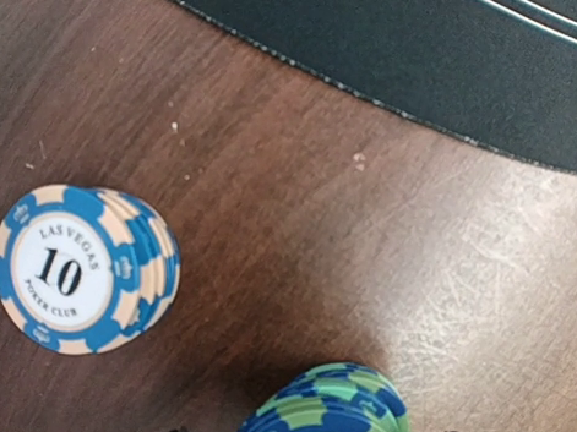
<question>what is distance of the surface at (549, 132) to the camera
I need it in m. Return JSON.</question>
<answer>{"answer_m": 0.108}</answer>
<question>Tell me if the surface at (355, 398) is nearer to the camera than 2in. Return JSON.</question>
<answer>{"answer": false}</answer>
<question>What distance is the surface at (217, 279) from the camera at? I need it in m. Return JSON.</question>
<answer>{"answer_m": 0.107}</answer>
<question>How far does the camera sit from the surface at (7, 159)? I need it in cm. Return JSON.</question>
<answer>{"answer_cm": 10.2}</answer>
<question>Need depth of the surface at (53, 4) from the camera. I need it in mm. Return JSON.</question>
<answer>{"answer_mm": 100}</answer>
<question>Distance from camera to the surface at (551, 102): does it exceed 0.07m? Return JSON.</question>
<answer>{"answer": true}</answer>
